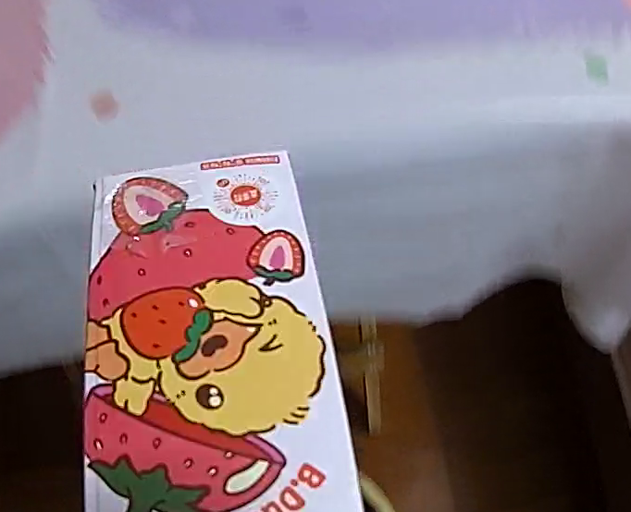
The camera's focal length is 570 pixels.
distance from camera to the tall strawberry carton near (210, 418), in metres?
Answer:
Roughly 0.10 m
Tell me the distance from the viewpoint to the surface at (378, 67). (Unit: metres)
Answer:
Roughly 0.24 m
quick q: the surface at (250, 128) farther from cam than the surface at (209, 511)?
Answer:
Yep
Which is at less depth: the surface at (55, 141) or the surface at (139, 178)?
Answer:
The surface at (139, 178)
